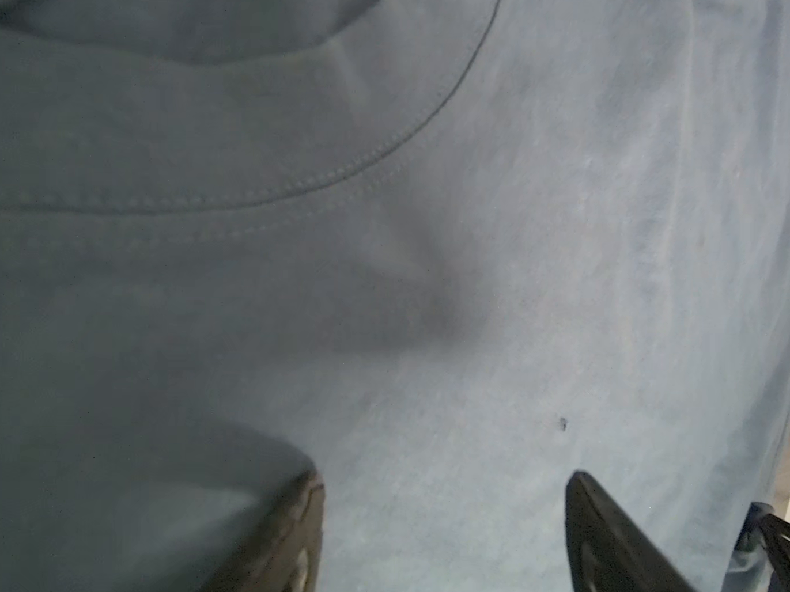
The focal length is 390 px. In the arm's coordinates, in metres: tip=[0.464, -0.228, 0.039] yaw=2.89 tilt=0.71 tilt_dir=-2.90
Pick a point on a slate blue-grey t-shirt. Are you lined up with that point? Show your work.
Slate blue-grey t-shirt: at (408, 221)
Spot straight below the gripper: (394, 465)
Error right in the image ≈ 0.004 m
Error up in the image ≈ 0.063 m
Image right, in the arm's axes = (cos(yaw), sin(yaw)) = (cos(2.89), sin(2.89)) = (-0.969, 0.249)
Image up, in the arm's axes = (-sin(yaw), cos(yaw)) = (-0.249, -0.969)
Move = error right × image right + error up × image up = 0.004 × (-0.969, 0.249) + 0.063 × (-0.249, -0.969) = (-0.020, -0.060) m
New position = tip + move = (0.464, -0.228) + (-0.020, -0.060) = (0.444, -0.288) m
Length of the move = √((-0.020)² + (-0.060)²) = 0.063 m
Lined up (within 0.02 m)? 0.063 ≥ 0.02, so no
